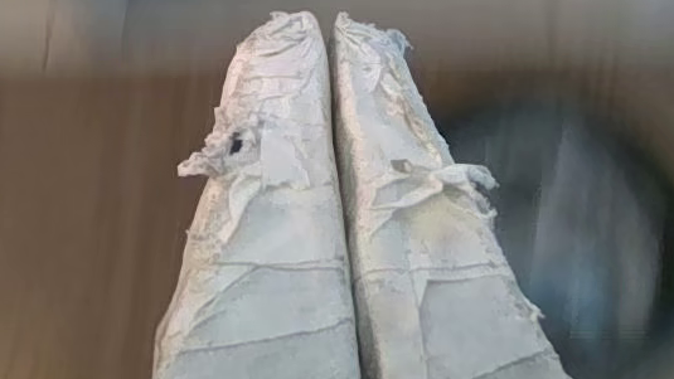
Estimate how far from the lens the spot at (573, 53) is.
91.5 cm
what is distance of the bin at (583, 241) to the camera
52.7 cm
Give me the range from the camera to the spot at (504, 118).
55.6 cm
